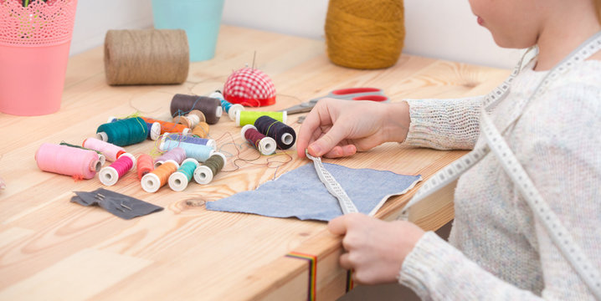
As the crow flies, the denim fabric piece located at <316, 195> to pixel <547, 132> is 25cm.
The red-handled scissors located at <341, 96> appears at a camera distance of 125cm.
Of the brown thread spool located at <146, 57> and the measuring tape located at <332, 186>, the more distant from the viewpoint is the brown thread spool.
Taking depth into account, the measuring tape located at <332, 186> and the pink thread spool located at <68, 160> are 26cm apart.
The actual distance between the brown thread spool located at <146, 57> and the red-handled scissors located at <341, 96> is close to 25cm.
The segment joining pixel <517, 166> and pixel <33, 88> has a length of 59cm.
